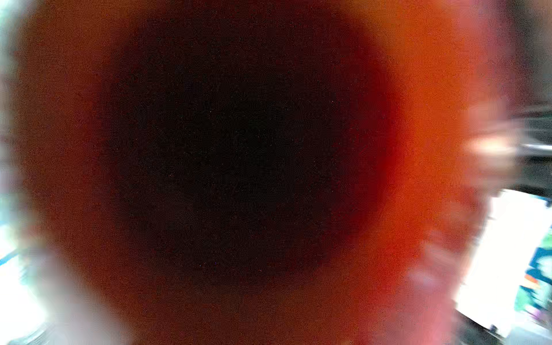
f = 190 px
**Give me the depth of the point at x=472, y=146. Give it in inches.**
1.8 inches

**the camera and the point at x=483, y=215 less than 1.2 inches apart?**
no

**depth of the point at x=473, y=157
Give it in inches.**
1.8 inches

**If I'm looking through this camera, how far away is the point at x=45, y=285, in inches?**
1.8 inches

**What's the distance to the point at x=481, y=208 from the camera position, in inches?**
1.8 inches

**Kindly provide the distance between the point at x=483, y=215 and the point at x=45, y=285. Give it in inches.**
4.0 inches

